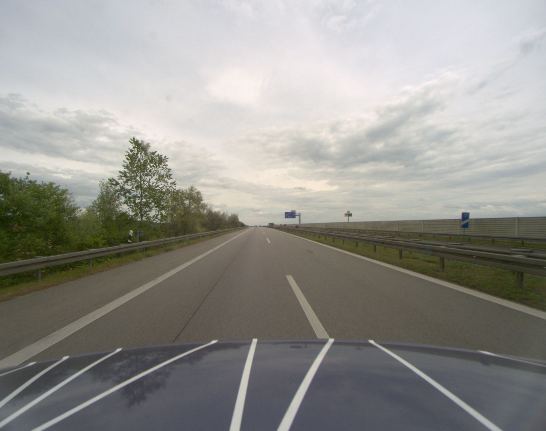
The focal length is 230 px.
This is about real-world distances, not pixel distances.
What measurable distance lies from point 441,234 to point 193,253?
2434 cm

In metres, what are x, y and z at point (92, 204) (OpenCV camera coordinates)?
(-15.93, -0.94, 18.67)

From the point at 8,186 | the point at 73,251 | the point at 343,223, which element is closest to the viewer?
the point at 8,186

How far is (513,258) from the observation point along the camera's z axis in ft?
20.9

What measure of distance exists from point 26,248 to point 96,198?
46.2 feet

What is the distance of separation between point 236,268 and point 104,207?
1728 cm

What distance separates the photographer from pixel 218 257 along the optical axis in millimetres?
11459

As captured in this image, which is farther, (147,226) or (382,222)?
(382,222)

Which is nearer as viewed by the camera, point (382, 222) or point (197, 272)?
point (197, 272)

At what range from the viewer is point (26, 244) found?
279 inches

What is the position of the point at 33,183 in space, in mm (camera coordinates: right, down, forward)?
(-11298, -1494, 9813)

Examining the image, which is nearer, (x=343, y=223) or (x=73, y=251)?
(x=73, y=251)

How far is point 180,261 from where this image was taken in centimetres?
1019

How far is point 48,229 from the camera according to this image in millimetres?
8852

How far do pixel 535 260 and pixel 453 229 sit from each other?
22.8 meters

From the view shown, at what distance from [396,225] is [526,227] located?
1623cm

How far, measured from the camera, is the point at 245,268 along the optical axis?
27.2 ft

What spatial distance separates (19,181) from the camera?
319 inches

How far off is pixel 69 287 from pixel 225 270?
15.0ft

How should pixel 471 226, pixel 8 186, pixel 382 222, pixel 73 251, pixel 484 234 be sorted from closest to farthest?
pixel 8 186 → pixel 73 251 → pixel 484 234 → pixel 471 226 → pixel 382 222

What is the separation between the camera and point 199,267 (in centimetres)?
866

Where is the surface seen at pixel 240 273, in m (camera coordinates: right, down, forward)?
(-1.15, 1.96, 7.53)

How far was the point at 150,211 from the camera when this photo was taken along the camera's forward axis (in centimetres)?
1947
